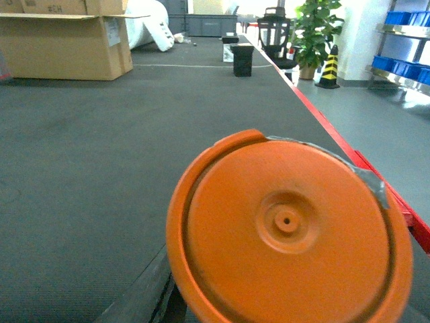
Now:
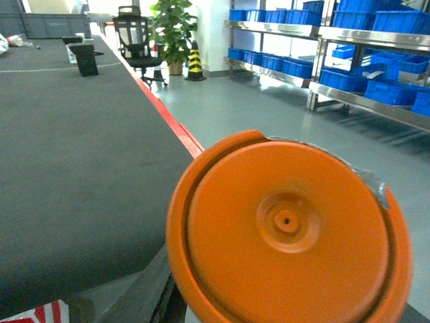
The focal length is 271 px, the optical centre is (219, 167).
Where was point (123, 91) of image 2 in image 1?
[278, 96]
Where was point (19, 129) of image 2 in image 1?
[187, 124]
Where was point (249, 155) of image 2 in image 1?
moved
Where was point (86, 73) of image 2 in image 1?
[241, 73]
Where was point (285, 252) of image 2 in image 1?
moved
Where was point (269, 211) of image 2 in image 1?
moved
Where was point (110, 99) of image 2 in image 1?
[266, 104]
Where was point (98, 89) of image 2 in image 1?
[252, 91]
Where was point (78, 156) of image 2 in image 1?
hidden
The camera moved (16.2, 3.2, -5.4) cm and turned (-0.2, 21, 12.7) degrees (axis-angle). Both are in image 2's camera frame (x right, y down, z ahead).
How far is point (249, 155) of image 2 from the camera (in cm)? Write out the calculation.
Same point in image 1: it moved, so can't triangulate
Depth: about 6.9 cm
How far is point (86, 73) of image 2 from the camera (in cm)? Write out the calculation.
Same point in image 1: (241, 73)
Lens distortion: small
Without the rotation = (241, 73) rotated by (0.2, -21, -12.7) degrees = (117, 76)
Shift in x = 117 - 86 = 31 px
Pixels from centre = 117 - 219 = -102 px
Depth = (focal length * move right - pixels from centre * move ahead) / shift = (271 * 16.2 - (-102) * (-5.4)) / 31 = (4390.2 - 550.8) / 31 = 3839.4 / 31 = 123.9 cm
